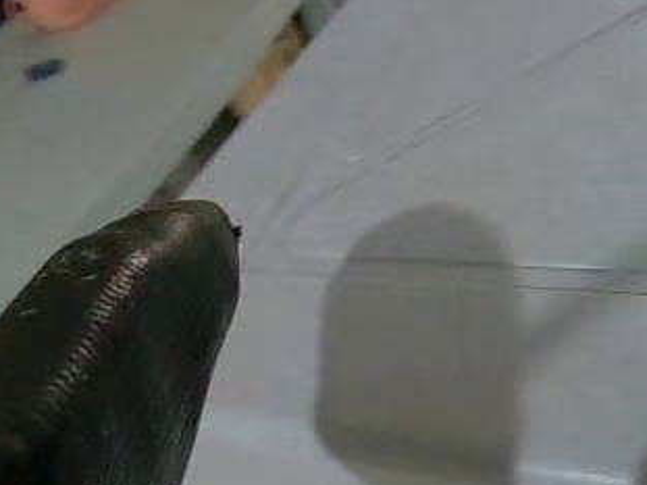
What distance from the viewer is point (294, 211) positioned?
186 millimetres

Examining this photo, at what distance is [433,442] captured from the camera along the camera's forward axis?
0.405 feet

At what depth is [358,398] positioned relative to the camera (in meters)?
0.136

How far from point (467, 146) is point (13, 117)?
90.6 centimetres

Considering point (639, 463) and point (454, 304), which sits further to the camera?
point (454, 304)

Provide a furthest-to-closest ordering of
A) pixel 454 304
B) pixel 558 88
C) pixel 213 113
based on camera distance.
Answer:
pixel 213 113, pixel 558 88, pixel 454 304

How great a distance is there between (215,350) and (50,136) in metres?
0.882

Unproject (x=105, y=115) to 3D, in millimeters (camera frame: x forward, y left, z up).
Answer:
(922, 225, 134)

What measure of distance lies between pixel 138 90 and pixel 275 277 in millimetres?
800

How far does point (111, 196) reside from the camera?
83.3 centimetres

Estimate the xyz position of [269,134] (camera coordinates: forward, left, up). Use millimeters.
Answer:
(199, 12, 25)

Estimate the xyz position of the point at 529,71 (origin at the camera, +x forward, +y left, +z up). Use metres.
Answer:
(0.196, -0.049, 0.041)

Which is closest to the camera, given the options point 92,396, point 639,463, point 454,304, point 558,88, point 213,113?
point 92,396

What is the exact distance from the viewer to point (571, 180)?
0.158m

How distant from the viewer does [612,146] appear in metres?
0.161

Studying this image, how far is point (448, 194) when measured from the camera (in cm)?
16.9

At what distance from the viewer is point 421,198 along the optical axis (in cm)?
17.1

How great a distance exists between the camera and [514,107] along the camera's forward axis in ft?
0.610

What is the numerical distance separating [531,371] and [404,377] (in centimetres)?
2.1

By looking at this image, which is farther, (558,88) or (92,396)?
(558,88)

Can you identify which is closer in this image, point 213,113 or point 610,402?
point 610,402

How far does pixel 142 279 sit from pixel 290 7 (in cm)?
97.3

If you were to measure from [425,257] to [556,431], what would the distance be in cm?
4.9
